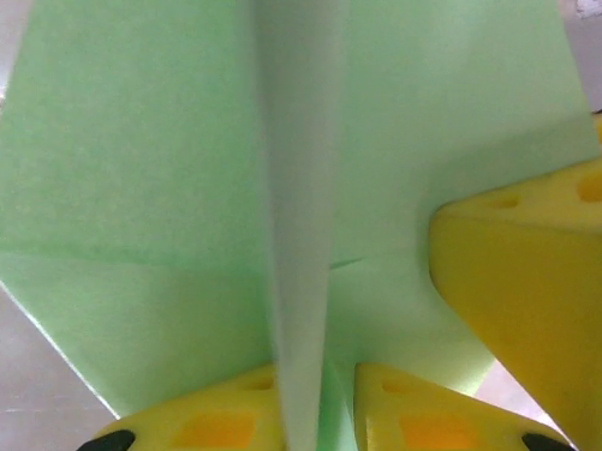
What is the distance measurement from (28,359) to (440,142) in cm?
7.9

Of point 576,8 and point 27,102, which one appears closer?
point 27,102

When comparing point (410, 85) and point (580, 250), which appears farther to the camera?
point (410, 85)

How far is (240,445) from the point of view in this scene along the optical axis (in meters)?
0.073

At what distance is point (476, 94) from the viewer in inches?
3.20

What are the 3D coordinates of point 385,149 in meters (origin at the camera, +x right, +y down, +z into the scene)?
(0.015, -0.014, 0.083)

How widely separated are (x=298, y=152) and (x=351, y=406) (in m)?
0.050

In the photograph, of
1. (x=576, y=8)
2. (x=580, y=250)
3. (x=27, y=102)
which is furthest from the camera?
(x=576, y=8)

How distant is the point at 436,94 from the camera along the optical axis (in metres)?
0.082

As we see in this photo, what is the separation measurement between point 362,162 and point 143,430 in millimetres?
54

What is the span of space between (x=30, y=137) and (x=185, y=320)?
0.126ft

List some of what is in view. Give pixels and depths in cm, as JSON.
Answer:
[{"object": "paper plane", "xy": [130, 160], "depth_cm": 7.7}]

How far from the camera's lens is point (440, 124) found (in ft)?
0.271

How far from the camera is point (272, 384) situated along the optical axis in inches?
3.17

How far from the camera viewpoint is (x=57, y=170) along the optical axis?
75mm

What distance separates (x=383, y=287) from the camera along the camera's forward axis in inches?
3.45

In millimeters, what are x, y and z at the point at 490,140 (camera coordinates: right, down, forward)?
(33, -15, 81)

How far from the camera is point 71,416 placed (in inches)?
3.41
